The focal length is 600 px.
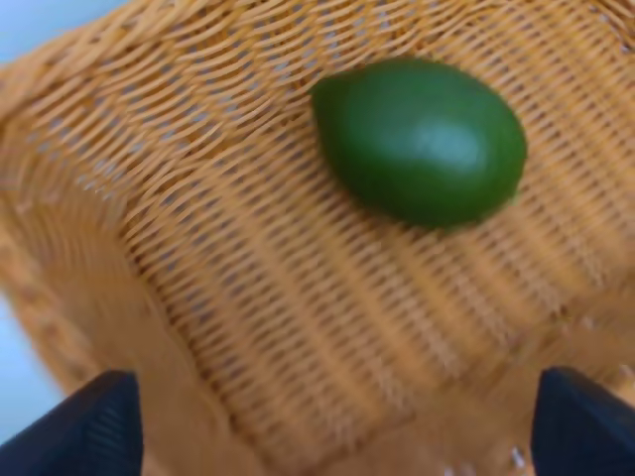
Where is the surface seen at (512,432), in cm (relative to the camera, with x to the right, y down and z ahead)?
(5.7, 5.8, 18.4)

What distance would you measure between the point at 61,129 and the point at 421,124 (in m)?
0.122

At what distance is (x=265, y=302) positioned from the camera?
9.57 inches

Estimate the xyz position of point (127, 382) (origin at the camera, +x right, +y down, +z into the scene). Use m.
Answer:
(-0.037, 0.026, 0.114)

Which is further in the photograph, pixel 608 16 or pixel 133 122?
pixel 608 16

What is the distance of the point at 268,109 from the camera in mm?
252

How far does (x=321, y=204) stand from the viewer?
0.254 m

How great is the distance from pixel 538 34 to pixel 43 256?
0.749 feet

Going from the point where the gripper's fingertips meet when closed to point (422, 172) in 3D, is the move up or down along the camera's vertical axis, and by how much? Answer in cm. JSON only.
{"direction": "up", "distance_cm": 5.5}

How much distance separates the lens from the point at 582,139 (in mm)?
265

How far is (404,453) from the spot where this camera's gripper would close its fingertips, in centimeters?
9.7

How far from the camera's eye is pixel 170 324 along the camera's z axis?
235 mm

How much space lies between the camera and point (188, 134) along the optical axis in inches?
9.39

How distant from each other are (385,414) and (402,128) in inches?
4.31

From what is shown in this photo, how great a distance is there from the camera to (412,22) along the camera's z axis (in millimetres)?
259

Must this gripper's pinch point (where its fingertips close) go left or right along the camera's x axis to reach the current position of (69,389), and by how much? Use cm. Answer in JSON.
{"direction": "left", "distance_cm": 7.3}

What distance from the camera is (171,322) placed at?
0.238 metres

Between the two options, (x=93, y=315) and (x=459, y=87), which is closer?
(x=93, y=315)

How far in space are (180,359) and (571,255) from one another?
16.4 cm

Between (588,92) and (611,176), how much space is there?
0.129ft

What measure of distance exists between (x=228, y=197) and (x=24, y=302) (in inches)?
3.90

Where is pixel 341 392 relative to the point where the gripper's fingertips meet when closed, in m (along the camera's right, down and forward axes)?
(0.004, 0.029, 0.114)

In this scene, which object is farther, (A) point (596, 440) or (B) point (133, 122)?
(B) point (133, 122)

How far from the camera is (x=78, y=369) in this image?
0.554 ft

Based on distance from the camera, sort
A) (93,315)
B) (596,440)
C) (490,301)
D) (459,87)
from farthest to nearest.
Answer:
(490,301)
(459,87)
(93,315)
(596,440)

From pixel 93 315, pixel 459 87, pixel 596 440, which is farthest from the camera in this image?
pixel 459 87

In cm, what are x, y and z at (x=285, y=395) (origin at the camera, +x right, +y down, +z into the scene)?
(-1.5, 6.0, 23.5)
